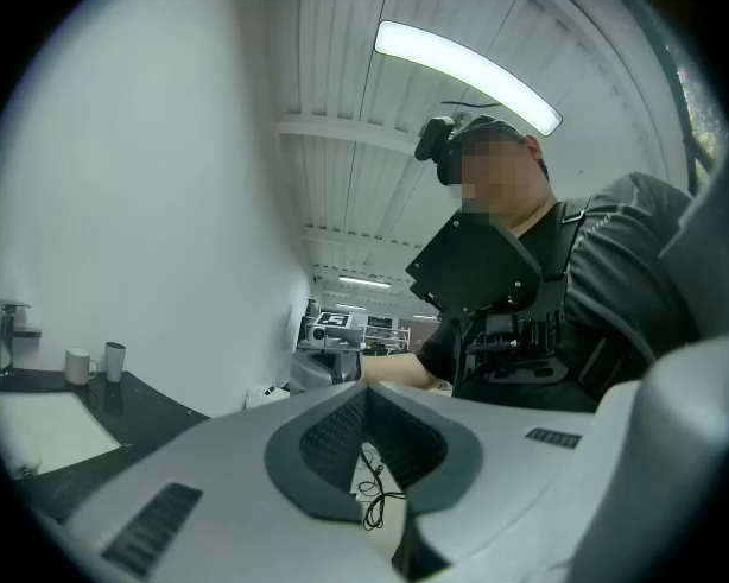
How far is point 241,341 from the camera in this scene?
1665mm

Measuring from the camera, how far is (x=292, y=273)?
10.672 ft

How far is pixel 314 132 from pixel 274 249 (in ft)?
4.882

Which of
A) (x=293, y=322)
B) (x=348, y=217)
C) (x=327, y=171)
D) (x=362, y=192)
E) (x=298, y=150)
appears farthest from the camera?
(x=293, y=322)

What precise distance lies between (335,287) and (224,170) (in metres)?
4.300

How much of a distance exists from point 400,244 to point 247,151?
3107mm

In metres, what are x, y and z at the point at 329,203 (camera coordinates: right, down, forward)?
(-0.567, -1.424, 2.704)

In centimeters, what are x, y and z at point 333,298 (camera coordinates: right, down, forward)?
(-92.6, 21.0, 521.3)

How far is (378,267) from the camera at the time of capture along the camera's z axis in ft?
15.204

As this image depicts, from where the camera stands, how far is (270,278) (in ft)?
7.363

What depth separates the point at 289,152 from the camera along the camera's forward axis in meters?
1.773

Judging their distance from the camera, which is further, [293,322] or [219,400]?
[293,322]

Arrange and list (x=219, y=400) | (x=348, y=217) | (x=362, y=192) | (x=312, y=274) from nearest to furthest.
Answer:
(x=219, y=400) → (x=362, y=192) → (x=348, y=217) → (x=312, y=274)

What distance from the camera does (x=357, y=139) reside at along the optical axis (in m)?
1.460

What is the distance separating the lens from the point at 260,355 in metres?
2.221

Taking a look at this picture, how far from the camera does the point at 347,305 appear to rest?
17.212ft

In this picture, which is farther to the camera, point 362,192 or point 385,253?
point 385,253

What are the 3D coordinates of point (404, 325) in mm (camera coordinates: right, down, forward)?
(1231, 1070, 5413)

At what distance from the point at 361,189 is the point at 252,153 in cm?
155.2

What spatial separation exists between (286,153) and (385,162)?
1.205m

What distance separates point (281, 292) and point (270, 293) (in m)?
0.500

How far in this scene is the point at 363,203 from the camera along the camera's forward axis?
2.648 m

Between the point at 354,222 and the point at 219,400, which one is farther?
the point at 354,222
